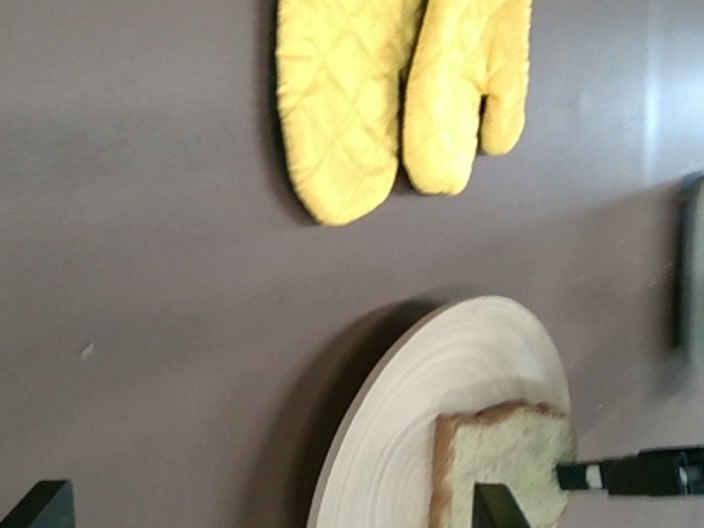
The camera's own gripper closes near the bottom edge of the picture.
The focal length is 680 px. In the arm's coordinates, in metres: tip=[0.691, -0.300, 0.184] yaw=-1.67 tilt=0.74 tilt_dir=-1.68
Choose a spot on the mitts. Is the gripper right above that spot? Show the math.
Mitts: at (398, 16)
Where the gripper would land: (17, 383)
Offset right in the picture ≈ 0.234 m
Offset up in the picture ≈ 0.193 m
Picture right, in the arm's axes = (cos(yaw), sin(yaw)) = (cos(-1.67), sin(-1.67)) = (-0.099, -0.995)
Picture up, in the arm's axes = (-sin(yaw), cos(yaw)) = (0.995, -0.099)
Move = offset right × picture right + offset up × picture up = 0.234 × (-0.099, -0.995) + 0.193 × (0.995, -0.099) = (0.169, -0.252) m
Target = tip + move = (0.691, -0.300) + (0.169, -0.252) = (0.860, -0.552) m
Length of the move = √(0.169² + (-0.252)²) = 0.303 m
Lined up (within 0.02 m)? 0.303 ≥ 0.02, so no
